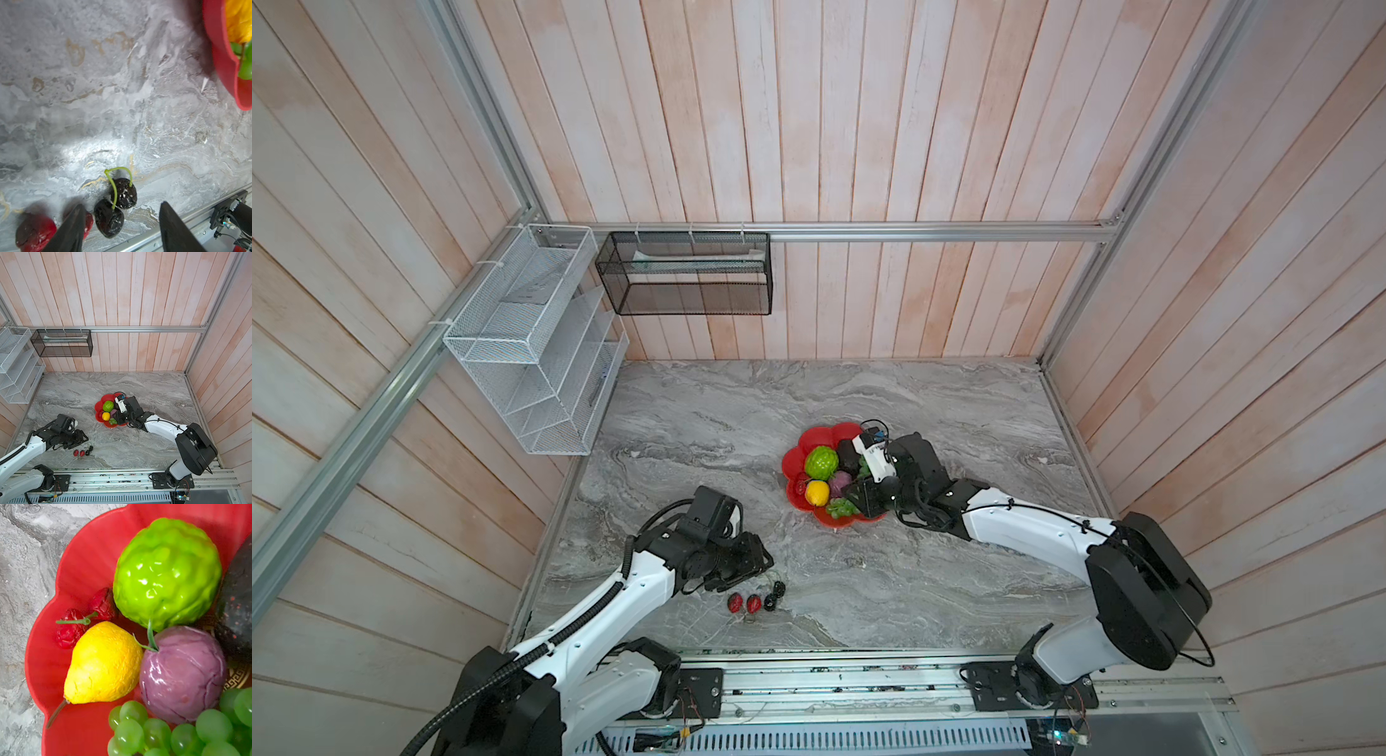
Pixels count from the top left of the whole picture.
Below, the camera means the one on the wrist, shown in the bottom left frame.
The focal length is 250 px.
width across the green ball at <166, 573>	62mm
range to the green ball at <166, 573>	139mm
